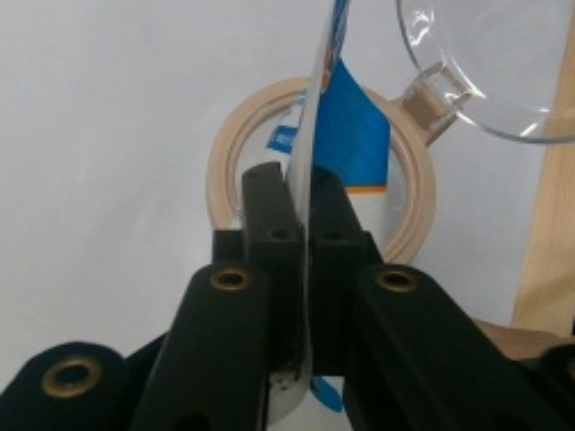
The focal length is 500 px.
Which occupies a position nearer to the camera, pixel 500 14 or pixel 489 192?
pixel 489 192

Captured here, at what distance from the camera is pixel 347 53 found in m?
0.29

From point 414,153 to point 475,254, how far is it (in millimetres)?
119

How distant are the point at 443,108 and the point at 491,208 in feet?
0.41

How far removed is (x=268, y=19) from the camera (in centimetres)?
29.1

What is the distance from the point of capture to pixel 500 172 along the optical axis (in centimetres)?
28.7

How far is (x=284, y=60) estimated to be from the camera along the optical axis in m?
0.29

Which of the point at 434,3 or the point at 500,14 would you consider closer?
the point at 434,3

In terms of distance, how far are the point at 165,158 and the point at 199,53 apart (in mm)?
66

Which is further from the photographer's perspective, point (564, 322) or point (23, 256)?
point (564, 322)

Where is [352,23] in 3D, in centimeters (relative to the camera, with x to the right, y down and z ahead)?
(3.8, -11.4, 29.8)

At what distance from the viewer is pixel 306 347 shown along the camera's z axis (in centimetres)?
9.1

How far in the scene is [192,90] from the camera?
0.898 feet

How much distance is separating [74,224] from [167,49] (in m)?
0.11

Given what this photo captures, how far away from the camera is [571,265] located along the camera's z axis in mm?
289

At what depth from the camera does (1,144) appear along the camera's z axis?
0.824ft

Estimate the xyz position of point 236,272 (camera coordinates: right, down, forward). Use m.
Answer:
(-0.008, 0.009, 0.080)
